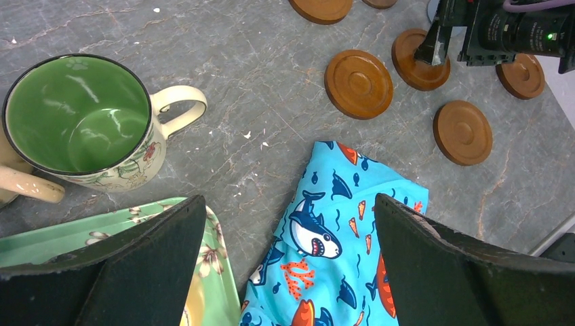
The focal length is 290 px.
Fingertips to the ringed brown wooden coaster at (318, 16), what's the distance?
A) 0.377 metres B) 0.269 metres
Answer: A)
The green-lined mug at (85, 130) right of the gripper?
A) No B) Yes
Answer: A)
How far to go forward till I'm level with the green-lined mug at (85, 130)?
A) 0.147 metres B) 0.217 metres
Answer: A)
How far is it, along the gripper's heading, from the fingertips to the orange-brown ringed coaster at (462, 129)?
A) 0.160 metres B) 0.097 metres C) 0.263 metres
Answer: C)
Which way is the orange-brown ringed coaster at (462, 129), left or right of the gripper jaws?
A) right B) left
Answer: A)
